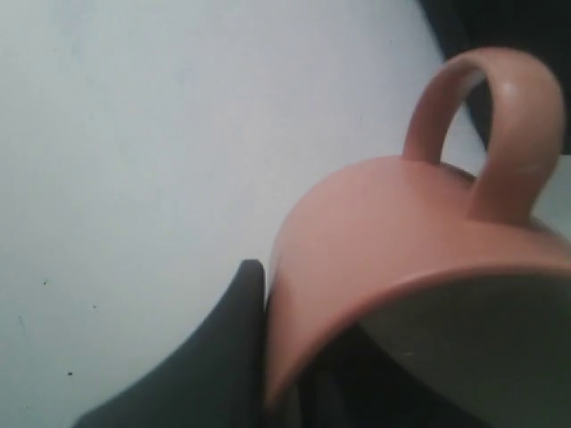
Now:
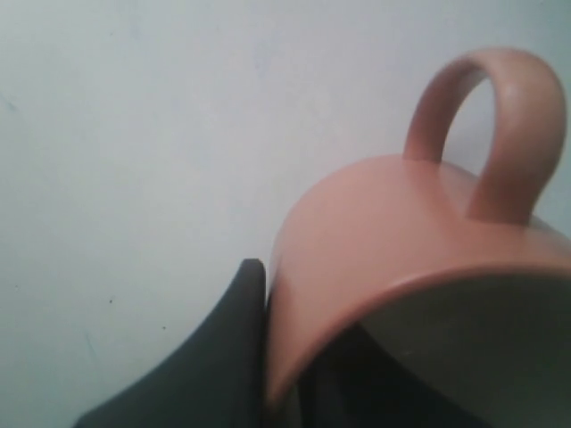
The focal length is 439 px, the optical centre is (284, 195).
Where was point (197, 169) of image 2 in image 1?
[135, 173]
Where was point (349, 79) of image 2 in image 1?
[259, 106]
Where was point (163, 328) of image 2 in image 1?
[98, 313]
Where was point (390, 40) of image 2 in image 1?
[290, 78]
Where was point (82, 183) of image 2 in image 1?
[31, 183]
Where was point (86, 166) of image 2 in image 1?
[35, 168]
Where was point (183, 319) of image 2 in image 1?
[116, 304]
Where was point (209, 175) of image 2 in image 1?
[144, 178]
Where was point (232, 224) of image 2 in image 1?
[163, 219]
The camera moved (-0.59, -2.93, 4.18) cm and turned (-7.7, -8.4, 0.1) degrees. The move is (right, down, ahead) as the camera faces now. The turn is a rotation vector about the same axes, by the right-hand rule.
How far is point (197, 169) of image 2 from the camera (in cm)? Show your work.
Same point in image 1: (135, 173)
Lens distortion: small
With the camera's turn undone = (135, 173) rotated by (7.7, 8.4, -0.1) degrees = (202, 115)
Disparity in y = 115 − 169 = -54 px
Pixels from centre = 115 − 195 = -80 px
Depth = (focal length × move down − pixels from centre × move ahead) / disparity = (439 × (-2.93) − (-80) × 4.18) / (-54) = (-1286.27 − (-334.4)) / (-54) = -951.87 / (-54) = 17.6 cm
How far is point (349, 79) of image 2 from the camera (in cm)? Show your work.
Same point in image 1: (259, 106)
Lens distortion: small
With the camera's turn undone = (259, 106) rotated by (7.7, 8.4, -0.1) degrees = (324, 42)
Disparity in y = 42 − 79 = -37 px
Pixels from centre = 42 − 195 = -153 px
Depth = (focal length × move down − pixels from centre × move ahead) / disparity = (439 × (-2.93) − (-153) × 4.18) / (-37) = (-1286.27 − (-639.54)) / (-37) = -646.73 / (-37) = 17.5 cm
